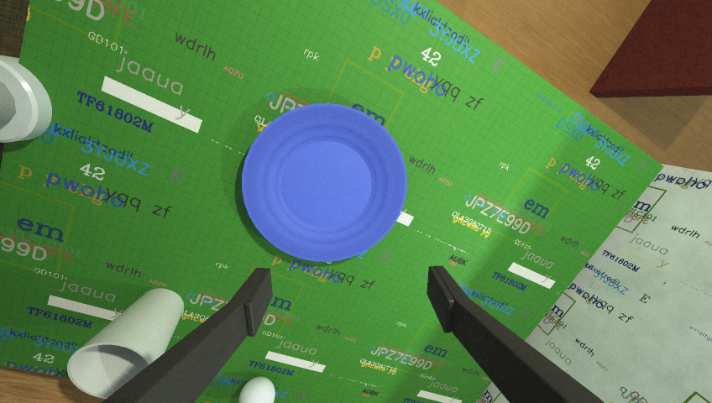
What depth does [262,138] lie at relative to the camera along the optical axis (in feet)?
1.110

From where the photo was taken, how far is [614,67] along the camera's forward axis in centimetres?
132.4

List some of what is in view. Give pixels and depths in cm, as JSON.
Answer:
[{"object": "plate", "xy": [324, 182], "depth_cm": 38.2}, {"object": "cup", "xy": [133, 332], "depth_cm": 31.8}, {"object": "ball", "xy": [258, 391], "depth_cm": 44.2}]

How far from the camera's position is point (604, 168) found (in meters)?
0.442

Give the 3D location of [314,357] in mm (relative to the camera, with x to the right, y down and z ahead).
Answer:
(-73, 273, 486)

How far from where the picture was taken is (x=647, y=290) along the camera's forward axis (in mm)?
433

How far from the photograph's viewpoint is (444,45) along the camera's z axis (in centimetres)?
35.0

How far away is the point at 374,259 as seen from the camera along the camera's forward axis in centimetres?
43.9

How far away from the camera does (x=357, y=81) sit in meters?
0.350

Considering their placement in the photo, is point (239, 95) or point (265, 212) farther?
point (265, 212)

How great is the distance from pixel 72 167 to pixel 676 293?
32.70 inches

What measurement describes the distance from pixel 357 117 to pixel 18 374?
685mm

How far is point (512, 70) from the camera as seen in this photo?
0.372 m

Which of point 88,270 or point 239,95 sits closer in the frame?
point 239,95

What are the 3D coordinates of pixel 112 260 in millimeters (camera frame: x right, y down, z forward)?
(-333, 81, 381)

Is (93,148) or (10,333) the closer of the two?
(93,148)

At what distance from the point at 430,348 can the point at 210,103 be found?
536mm

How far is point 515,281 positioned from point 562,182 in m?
0.186
